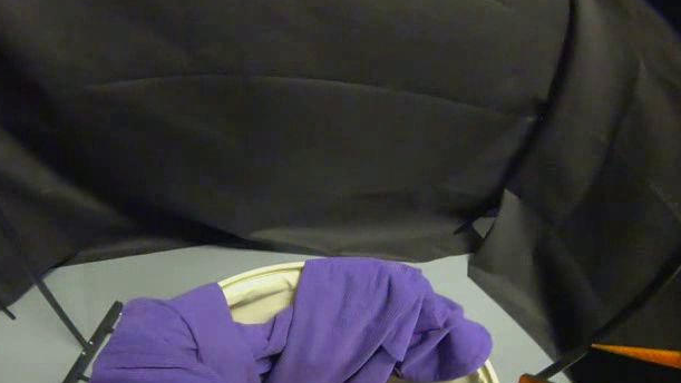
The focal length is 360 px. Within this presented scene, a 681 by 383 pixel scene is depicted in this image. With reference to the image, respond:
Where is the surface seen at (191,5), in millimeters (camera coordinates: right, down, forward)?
(-217, -392, 512)

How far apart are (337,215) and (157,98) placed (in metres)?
0.539

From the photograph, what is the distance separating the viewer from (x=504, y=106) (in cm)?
80.8

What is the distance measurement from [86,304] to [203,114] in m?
0.690

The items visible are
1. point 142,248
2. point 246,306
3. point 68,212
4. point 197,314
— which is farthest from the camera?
point 142,248

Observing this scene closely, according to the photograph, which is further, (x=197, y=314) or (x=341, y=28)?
(x=341, y=28)

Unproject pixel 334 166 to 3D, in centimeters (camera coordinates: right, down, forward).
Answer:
(-1.1, -6.5, 81.8)

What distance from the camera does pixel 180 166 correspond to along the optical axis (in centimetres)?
71.4

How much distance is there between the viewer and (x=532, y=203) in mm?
1005

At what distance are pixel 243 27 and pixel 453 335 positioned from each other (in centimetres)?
62.9

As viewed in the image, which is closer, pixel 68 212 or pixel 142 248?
pixel 68 212

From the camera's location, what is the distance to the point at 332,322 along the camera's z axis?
386 mm

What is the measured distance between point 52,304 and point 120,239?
0.330m

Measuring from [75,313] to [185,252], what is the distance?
39.4 centimetres

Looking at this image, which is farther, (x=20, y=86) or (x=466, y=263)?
(x=466, y=263)

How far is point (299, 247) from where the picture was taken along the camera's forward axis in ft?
3.189

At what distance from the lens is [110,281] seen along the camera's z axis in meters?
0.832

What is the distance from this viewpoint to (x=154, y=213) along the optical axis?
0.778m

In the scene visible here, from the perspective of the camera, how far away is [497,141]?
882 millimetres

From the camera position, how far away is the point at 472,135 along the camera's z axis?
85.2cm

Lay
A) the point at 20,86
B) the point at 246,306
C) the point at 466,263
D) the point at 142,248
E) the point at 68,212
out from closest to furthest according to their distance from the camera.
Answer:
the point at 246,306 → the point at 20,86 → the point at 68,212 → the point at 142,248 → the point at 466,263

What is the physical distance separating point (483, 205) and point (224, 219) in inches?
29.83

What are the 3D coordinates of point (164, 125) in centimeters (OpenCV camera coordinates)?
(-33.7, -16.7, 64.4)
